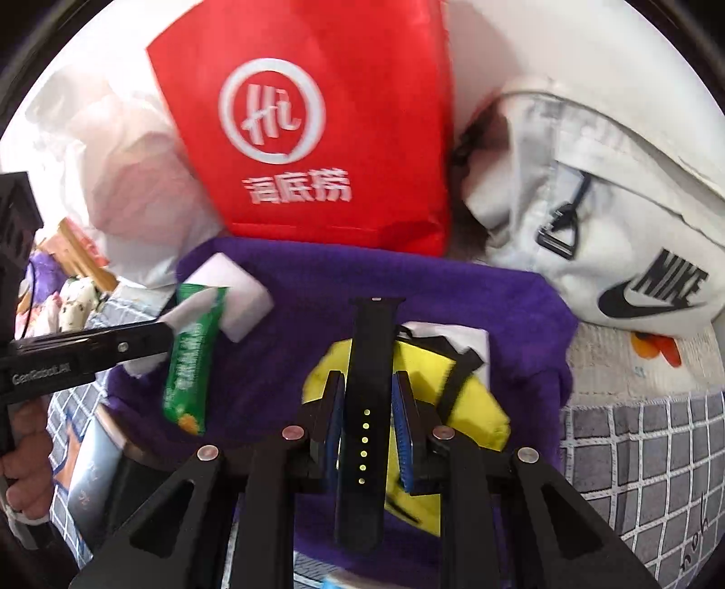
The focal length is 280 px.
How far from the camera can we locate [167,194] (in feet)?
0.734

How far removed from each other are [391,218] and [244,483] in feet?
0.614

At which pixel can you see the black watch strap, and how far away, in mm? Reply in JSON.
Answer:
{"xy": [369, 385], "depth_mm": 119}

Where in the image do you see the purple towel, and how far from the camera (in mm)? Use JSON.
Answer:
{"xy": [499, 308], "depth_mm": 188}

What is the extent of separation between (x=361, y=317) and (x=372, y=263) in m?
0.085

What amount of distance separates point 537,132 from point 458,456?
18.6 cm

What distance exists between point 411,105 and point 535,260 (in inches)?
5.36

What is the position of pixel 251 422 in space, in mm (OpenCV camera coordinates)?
(-83, 82, 175)

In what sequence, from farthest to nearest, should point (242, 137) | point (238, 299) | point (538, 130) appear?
point (238, 299) > point (242, 137) > point (538, 130)

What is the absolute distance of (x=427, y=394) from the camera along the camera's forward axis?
0.372 feet

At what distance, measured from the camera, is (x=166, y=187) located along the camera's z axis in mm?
220

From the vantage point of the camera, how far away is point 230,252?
0.850 ft

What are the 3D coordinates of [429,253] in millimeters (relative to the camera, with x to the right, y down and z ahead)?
(49, -44, 218)

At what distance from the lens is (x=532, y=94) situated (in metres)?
0.113

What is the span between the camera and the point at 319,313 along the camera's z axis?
0.740ft

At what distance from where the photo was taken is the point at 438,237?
0.683ft

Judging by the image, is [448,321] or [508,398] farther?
[448,321]

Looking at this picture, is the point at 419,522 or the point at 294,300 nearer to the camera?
the point at 419,522

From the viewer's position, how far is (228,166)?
196 millimetres
